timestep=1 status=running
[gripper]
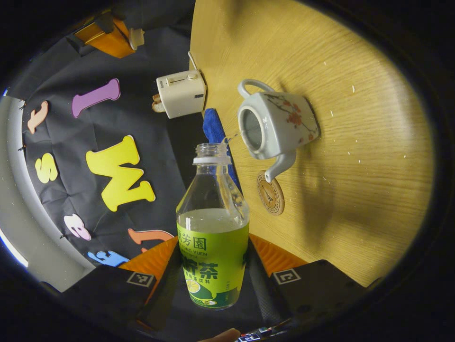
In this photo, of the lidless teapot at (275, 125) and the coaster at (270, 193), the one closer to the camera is the lidless teapot.
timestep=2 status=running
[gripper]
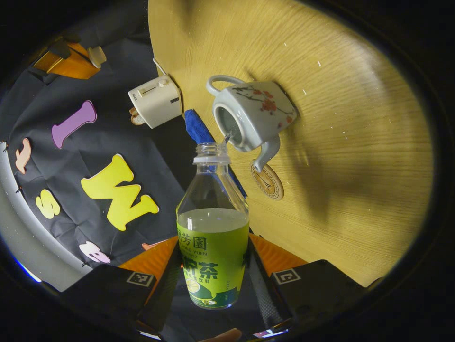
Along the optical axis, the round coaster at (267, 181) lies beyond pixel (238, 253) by 17.0 cm.
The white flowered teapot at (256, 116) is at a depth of 9.9 cm.
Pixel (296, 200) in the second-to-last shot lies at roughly 19.0 cm from the camera.
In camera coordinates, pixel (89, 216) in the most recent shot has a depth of 45.9 cm.
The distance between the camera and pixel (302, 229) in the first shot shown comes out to 18.0 cm.
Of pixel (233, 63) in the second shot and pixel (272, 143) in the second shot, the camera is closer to pixel (272, 143) in the second shot.
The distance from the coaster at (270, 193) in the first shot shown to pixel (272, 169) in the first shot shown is 14.6 cm.
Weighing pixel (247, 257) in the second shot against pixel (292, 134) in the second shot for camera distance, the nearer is pixel (247, 257) in the second shot.
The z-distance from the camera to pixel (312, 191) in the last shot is 16.5 cm.
